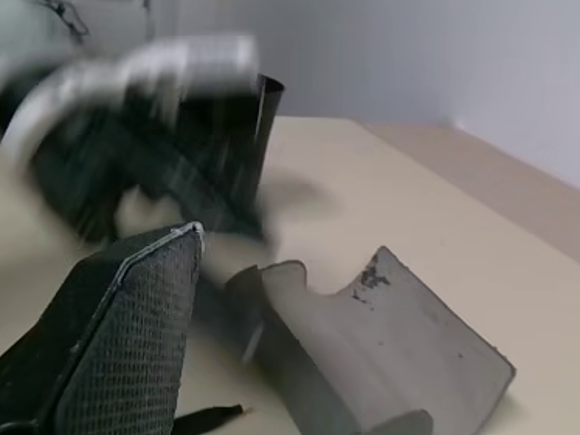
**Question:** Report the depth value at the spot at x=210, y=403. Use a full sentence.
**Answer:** The spot at x=210, y=403 lies at roughly 31.3 centimeters from the camera.

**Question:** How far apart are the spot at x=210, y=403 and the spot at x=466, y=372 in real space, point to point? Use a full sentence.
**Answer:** The 3D distance between the spot at x=210, y=403 and the spot at x=466, y=372 comes to 13.7 centimeters.

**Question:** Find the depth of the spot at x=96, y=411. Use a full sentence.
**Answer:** The estimated depth of the spot at x=96, y=411 from the camera is 6.7 centimeters.

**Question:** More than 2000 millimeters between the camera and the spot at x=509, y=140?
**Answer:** no

